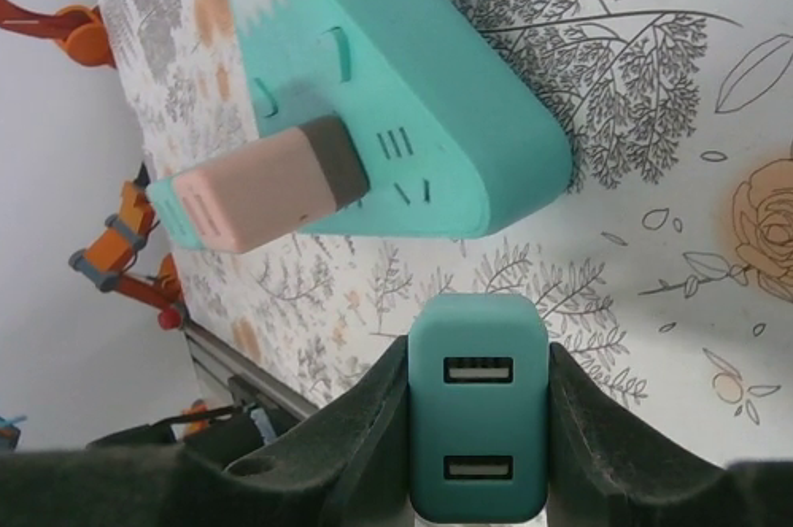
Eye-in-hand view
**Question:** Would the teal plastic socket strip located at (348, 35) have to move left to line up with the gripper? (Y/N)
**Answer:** N

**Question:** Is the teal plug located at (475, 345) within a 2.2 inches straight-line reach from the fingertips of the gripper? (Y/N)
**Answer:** Y

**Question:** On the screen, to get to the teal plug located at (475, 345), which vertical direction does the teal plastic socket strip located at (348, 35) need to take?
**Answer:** down

